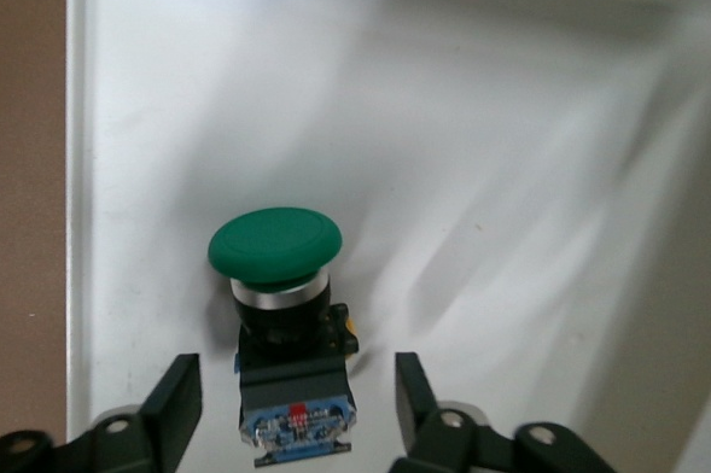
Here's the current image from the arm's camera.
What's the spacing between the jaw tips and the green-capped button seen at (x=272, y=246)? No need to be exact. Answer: roughly 54 mm
